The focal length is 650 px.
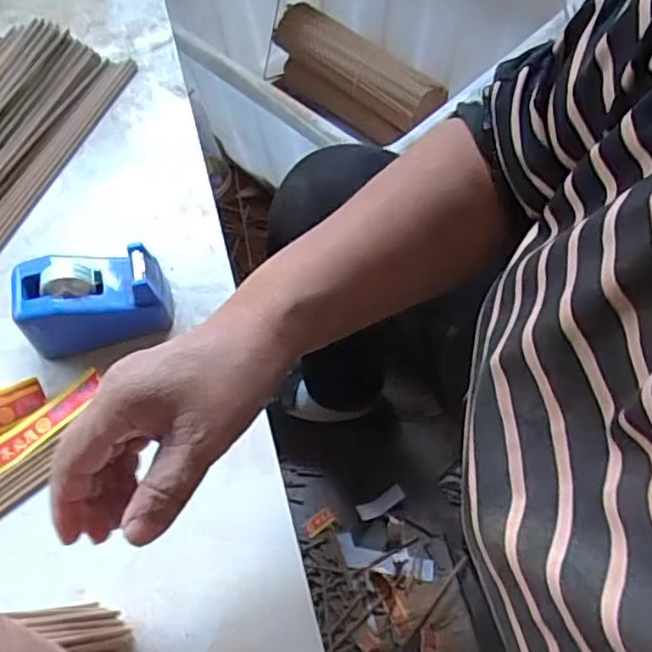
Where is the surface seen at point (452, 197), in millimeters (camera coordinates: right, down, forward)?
(65, -66, 341)

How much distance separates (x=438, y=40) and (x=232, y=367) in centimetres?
85.7

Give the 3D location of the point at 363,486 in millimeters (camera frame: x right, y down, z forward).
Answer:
(47, 205, 826)

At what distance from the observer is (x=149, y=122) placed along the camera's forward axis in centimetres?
58.5

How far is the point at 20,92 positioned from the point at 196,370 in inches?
16.40

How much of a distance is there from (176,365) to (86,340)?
20.7cm

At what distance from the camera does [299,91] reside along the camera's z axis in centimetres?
112.9

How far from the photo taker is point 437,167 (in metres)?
0.348

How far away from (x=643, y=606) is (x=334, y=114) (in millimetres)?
967

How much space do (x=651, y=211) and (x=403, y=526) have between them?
0.665m

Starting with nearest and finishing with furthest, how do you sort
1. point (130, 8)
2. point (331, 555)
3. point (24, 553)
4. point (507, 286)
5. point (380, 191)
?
point (507, 286) < point (380, 191) < point (24, 553) < point (130, 8) < point (331, 555)

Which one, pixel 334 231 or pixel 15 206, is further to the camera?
pixel 15 206

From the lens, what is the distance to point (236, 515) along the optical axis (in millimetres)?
400

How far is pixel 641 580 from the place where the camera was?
0.209 metres

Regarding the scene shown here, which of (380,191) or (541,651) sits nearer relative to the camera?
(541,651)

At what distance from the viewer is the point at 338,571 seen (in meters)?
0.787

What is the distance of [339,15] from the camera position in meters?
1.049

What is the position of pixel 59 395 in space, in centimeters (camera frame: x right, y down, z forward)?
(-18.3, 4.8, 43.9)

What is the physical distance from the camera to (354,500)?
820 mm

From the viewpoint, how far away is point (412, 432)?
86.2 cm

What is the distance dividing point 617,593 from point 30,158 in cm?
53.0

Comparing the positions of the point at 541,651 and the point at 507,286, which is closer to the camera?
the point at 541,651

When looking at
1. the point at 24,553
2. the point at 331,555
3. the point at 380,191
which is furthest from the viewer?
the point at 331,555
